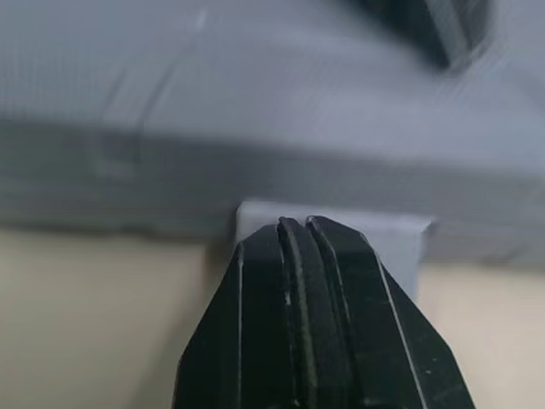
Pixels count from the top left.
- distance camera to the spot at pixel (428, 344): 6.3 centimeters
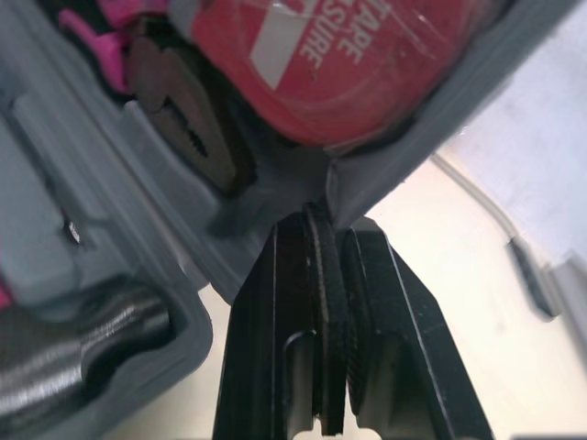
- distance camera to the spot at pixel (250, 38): 7.2 centimeters
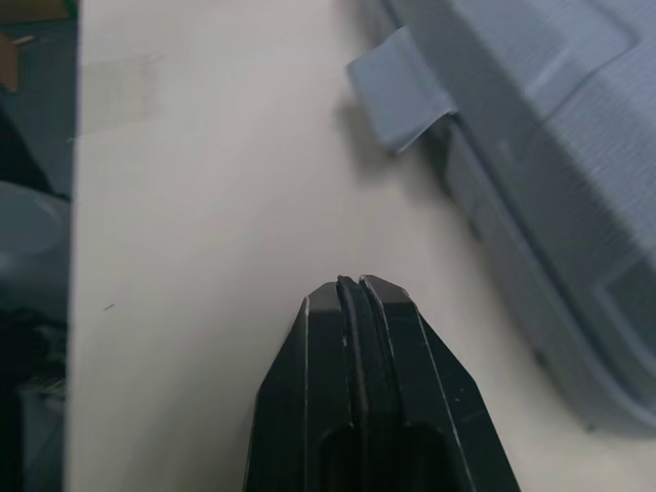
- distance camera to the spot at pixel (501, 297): 9.9 centimeters
